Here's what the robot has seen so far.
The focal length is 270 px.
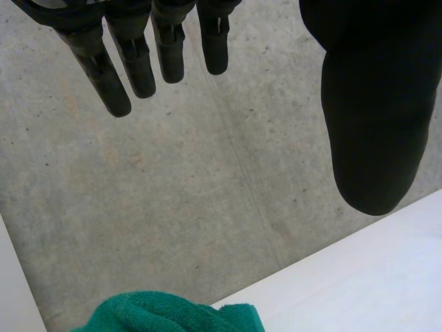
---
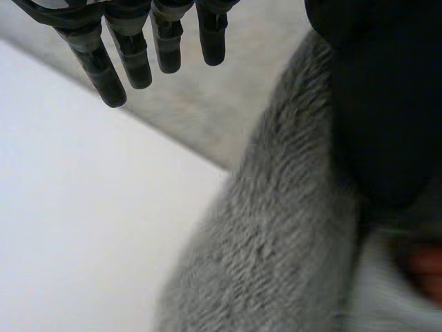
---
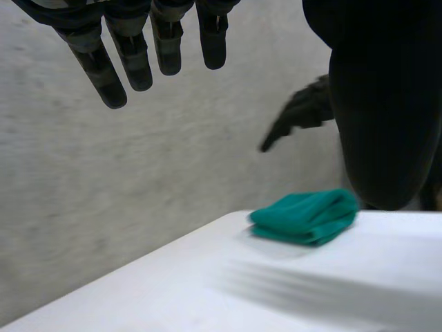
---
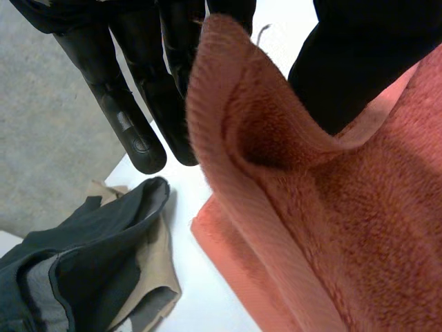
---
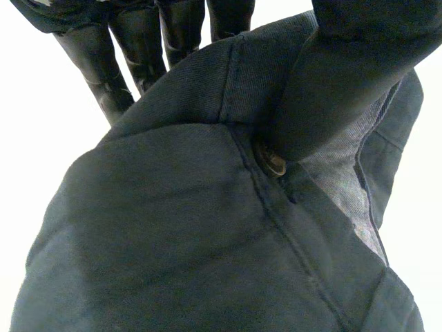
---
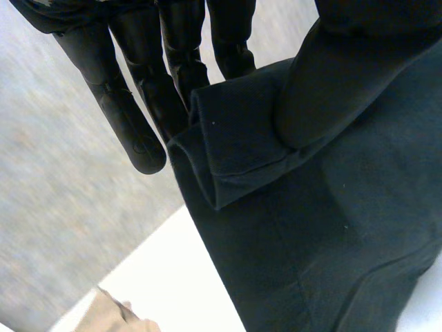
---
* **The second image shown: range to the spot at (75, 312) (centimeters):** 71.9
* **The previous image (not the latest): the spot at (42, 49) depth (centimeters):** 55.3
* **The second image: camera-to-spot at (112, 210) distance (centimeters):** 62.7
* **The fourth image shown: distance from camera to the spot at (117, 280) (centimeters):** 24.2
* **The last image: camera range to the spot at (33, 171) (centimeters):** 63.9
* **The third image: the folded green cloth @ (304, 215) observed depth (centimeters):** 50.5
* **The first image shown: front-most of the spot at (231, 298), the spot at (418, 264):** spot at (418, 264)
